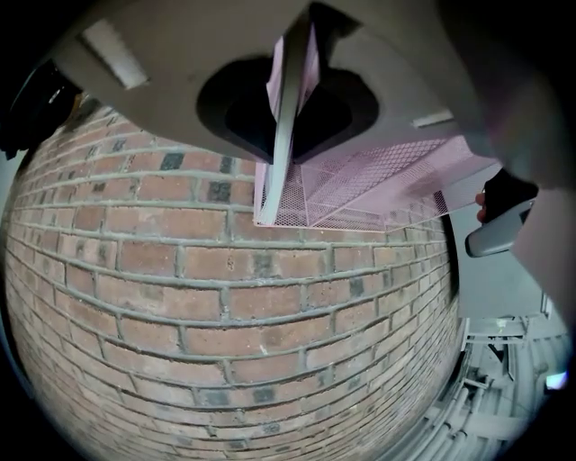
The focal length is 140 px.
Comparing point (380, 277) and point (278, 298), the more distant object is point (380, 277).
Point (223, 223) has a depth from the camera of 19.6 cm.
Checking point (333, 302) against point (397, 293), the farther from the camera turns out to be point (397, 293).
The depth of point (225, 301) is 17.0 cm.
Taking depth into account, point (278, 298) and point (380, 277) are 24.1 cm apart.
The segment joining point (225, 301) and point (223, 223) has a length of 11.4 cm.
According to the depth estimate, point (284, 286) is 20.2 cm from the camera.
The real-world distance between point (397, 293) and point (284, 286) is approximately 31.1 cm.
